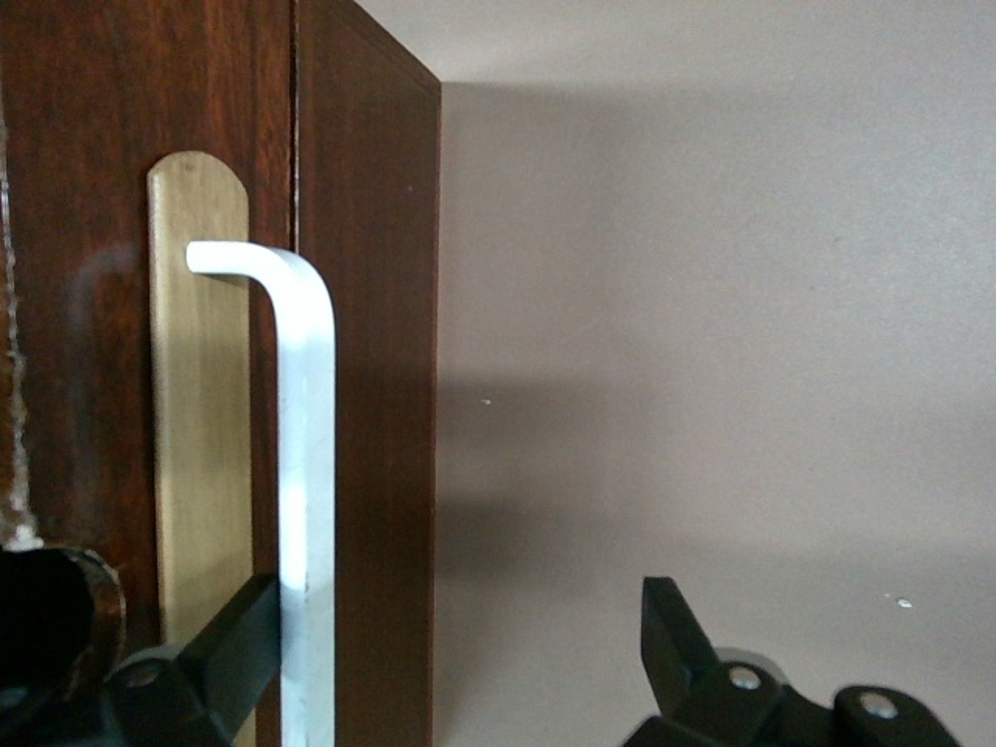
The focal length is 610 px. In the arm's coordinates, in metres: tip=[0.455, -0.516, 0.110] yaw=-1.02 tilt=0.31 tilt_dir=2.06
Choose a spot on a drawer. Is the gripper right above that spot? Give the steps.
Drawer: at (204, 436)
Spot straight below the gripper: (563, 494)
Offset right in the picture ≈ -0.056 m
Offset up in the picture ≈ 0.050 m
Picture right, in the arm's axes = (cos(yaw), sin(yaw)) = (cos(-1.02), sin(-1.02)) = (0.523, -0.852)
Picture up, in the arm's axes = (-sin(yaw), cos(yaw)) = (0.852, 0.523)
Move = offset right × picture right + offset up × picture up = -0.056 × (0.523, -0.852) + 0.050 × (0.852, 0.523) = (0.013, 0.074) m
New position = tip + move = (0.455, -0.516) + (0.013, 0.074) = (0.468, -0.442) m
Distance to move = √(0.013² + 0.074²) = 0.075 m
Lined up (within 0.02 m)? 0.075 ≥ 0.02, so no
